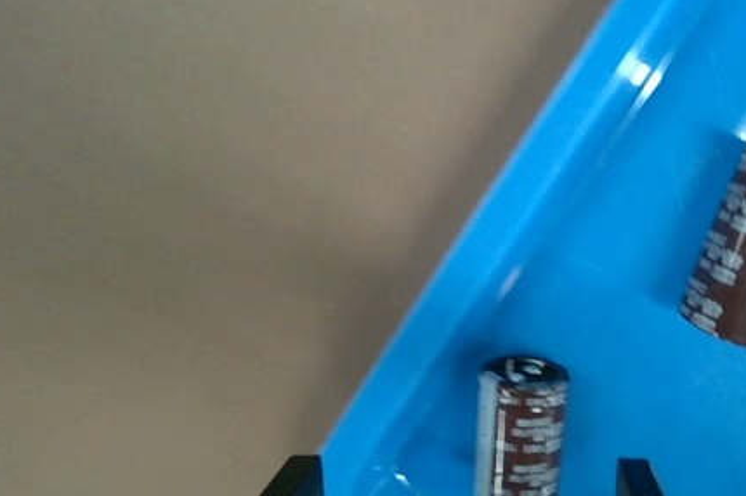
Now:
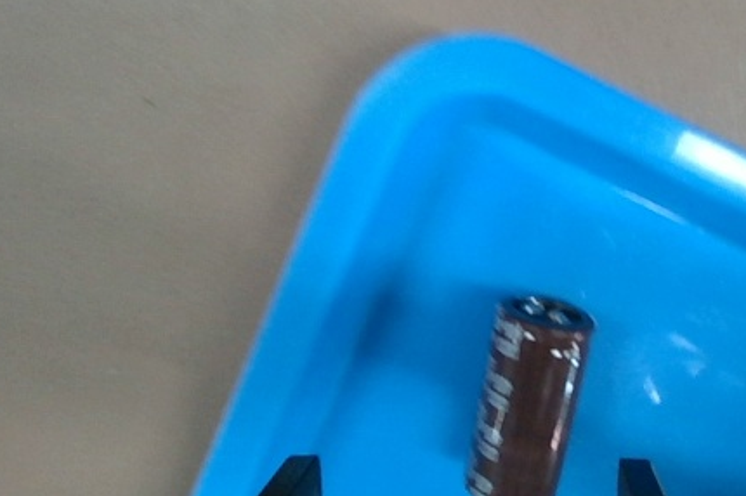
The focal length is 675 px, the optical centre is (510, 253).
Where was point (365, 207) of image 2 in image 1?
[666, 7]
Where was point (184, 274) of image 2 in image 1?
[434, 79]
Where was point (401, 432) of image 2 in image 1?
[612, 266]
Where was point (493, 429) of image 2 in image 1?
[733, 253]
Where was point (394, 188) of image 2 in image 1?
[685, 0]
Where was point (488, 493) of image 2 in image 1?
[716, 317]
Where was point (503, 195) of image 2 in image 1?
out of view
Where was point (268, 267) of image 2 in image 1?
[517, 83]
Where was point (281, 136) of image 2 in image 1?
out of view
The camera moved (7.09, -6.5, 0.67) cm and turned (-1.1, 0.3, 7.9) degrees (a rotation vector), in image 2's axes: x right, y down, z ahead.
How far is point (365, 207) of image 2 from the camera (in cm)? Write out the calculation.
In image 1: (666, 7)
Lens distortion: small
Without the rotation = (666, 7) rotated by (1.1, -0.3, -7.9) degrees = (627, -27)
Shift in x = 627 - 365 = 262 px
Pixels from centre = 627 - 510 = 117 px
Depth = (focal length · move right - pixels from centre · move ahead) / shift = (675 · 7.09 - 117 · 0.67) / 262 = (4785.75 - 78.39) / 262 = 4707.36 / 262 = 18.0 cm
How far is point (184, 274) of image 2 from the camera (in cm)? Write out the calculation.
In image 1: (434, 79)
Lens distortion: small
Without the rotation = (434, 79) rotated by (1.1, -0.3, -7.9) degrees = (406, 77)
Shift in x = 406 - 184 = 222 px
Pixels from centre = 406 - 510 = -104 px
Depth = (focal length · move right - pixels from centre · move ahead) / shift = (675 · 7.09 - (-104) · 0.67) / 222 = (4785.75 - (-69.68)) / 222 = 4855.43 / 222 = 21.9 cm
